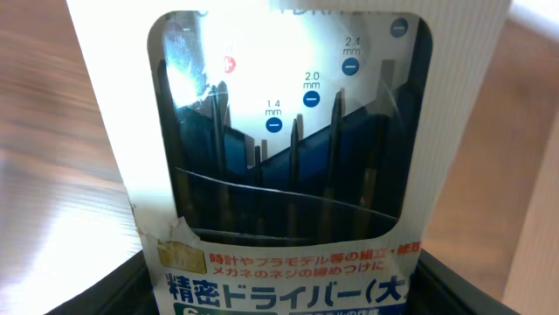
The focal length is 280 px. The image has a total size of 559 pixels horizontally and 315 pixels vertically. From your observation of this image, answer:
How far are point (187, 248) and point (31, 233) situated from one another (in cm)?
31.6

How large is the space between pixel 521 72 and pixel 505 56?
0.033 m

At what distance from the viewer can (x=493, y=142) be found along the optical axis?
0.380 meters

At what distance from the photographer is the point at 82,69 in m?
0.282

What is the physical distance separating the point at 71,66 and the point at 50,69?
0.019m

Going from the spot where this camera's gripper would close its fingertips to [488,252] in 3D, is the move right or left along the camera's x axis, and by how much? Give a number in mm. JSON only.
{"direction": "right", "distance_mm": 292}

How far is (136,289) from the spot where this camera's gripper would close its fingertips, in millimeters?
45

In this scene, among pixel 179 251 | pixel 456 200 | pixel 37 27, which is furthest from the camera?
pixel 456 200

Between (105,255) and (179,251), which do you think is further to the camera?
(105,255)

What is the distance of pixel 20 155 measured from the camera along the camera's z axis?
276 millimetres

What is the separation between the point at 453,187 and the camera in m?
0.371

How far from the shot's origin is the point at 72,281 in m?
0.291

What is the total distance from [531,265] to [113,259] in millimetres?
549

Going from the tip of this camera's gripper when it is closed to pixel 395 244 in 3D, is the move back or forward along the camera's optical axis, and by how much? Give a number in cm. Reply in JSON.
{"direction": "back", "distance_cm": 2.8}

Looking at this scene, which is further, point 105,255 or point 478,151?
point 478,151

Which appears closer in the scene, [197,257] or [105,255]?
[197,257]

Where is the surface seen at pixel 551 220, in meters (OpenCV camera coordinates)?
(0.396, 0.093, 0.405)

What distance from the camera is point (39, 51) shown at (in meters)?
0.274

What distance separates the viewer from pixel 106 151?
11.45 inches

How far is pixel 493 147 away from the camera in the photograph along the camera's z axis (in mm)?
380

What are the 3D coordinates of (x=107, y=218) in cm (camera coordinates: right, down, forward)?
(-17.7, 6.5, 29.4)

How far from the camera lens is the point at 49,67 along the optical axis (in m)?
0.277

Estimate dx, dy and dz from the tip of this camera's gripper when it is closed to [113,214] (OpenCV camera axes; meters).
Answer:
(-0.171, 0.026, 0.201)

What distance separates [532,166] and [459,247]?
156 millimetres

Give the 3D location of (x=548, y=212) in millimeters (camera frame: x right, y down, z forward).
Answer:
(390, 80, 403)

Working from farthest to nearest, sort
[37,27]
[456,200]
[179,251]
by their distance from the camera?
[456,200], [37,27], [179,251]

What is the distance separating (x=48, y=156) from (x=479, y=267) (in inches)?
21.27
